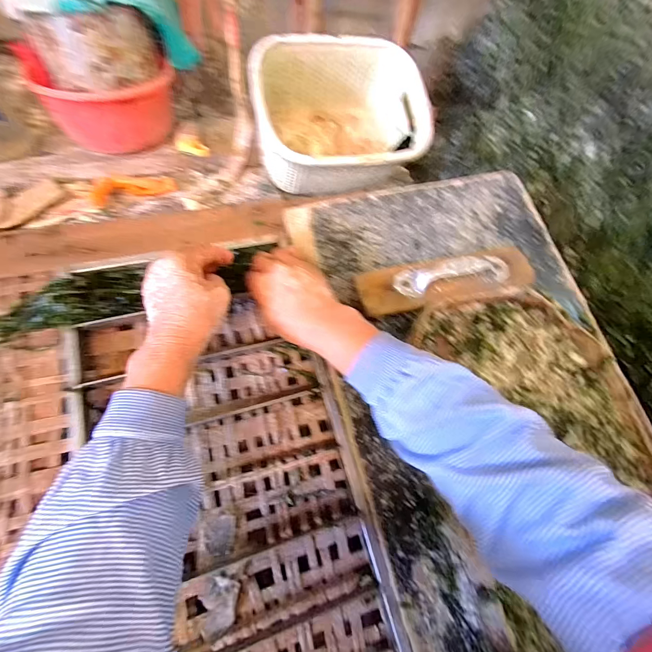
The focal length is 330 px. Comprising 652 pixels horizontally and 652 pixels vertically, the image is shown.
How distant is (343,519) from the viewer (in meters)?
0.333

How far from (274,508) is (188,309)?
0.706 ft

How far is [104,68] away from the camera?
40.4cm

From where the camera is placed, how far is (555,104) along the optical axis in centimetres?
58.1

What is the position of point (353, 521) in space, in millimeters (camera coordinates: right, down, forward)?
(28, 198, 331)

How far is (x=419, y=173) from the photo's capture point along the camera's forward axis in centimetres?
66.0

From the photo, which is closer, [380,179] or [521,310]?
[521,310]

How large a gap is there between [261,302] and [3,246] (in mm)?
318

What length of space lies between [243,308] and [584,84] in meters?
0.699

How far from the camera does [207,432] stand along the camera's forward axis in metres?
0.341

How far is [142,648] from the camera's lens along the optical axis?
170mm

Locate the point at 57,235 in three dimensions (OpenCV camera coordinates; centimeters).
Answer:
(-32.5, -11.0, 39.7)

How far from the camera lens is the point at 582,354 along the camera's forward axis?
15.11 inches

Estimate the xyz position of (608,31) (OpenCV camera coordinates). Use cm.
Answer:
(45.9, -47.8, 53.2)

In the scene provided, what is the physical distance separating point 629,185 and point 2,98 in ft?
3.425

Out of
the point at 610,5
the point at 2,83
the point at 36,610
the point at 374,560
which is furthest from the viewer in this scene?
the point at 610,5

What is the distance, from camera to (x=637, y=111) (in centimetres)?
59.7

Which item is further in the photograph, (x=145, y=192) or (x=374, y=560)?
(x=145, y=192)

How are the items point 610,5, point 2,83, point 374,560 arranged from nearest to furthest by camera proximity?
1. point 374,560
2. point 2,83
3. point 610,5

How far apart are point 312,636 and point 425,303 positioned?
341 mm

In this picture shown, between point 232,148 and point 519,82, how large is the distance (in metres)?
0.512

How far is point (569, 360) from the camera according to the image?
0.383 m

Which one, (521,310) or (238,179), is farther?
(238,179)
